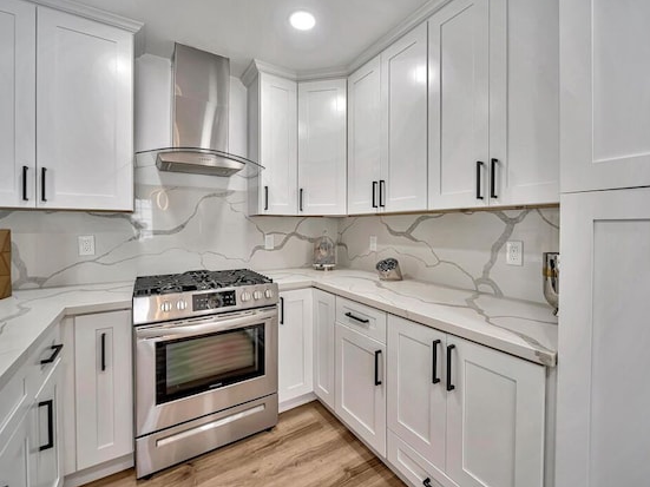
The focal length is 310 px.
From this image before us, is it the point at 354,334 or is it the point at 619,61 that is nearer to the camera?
the point at 619,61

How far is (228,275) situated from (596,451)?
79.5 inches

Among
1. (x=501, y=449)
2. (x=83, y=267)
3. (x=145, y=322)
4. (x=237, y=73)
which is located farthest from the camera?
(x=237, y=73)

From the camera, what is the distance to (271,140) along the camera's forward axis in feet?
7.53

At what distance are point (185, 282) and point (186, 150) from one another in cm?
79

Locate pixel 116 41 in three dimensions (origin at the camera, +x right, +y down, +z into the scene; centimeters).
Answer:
(-118, -115, 179)

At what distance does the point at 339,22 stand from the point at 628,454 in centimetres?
219

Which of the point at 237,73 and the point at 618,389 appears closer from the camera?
the point at 618,389

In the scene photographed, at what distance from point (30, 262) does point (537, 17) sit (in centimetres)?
285

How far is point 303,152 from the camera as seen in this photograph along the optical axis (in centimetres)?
238

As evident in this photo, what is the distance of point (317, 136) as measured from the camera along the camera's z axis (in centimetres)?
236

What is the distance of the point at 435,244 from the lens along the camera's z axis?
2.00 metres

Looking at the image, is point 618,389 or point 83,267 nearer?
point 618,389

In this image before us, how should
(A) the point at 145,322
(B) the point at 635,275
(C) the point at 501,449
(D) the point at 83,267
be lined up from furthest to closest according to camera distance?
(D) the point at 83,267, (A) the point at 145,322, (C) the point at 501,449, (B) the point at 635,275

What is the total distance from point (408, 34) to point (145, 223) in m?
2.08

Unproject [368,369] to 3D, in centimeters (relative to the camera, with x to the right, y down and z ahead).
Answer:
(24, 69, 167)

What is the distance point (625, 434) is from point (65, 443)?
2.18 meters

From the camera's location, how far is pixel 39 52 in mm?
1624

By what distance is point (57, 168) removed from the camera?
1689mm

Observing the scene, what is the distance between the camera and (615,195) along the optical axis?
2.47 feet

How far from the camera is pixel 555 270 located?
1248mm

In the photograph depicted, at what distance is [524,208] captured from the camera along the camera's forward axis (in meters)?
1.43

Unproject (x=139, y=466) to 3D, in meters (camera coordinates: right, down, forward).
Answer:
(-0.93, 1.12, 1.61)
